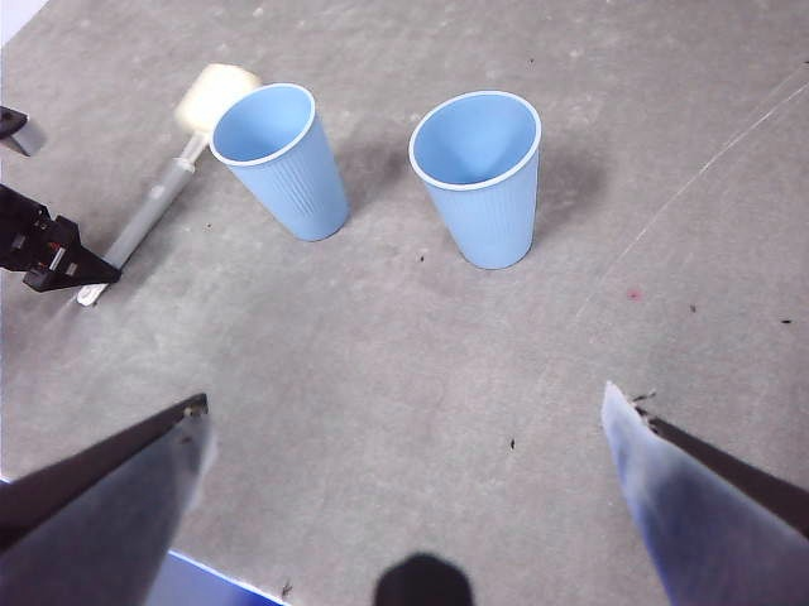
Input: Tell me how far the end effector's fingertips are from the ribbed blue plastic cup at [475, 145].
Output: 30.4 cm
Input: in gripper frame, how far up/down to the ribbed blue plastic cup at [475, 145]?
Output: up: 2.9 cm
